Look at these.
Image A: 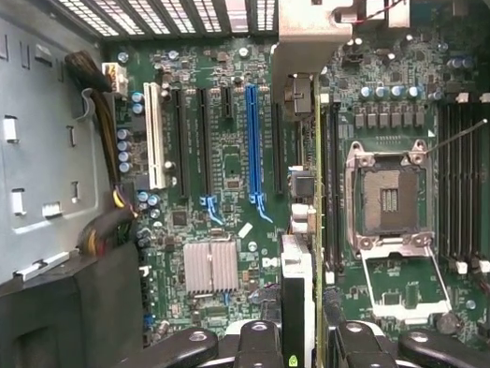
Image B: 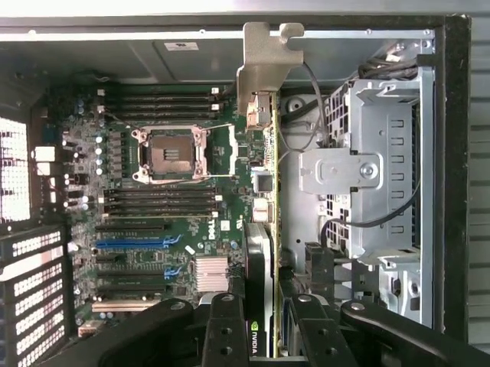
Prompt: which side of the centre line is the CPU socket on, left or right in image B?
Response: left

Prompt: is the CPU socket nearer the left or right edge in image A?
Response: right

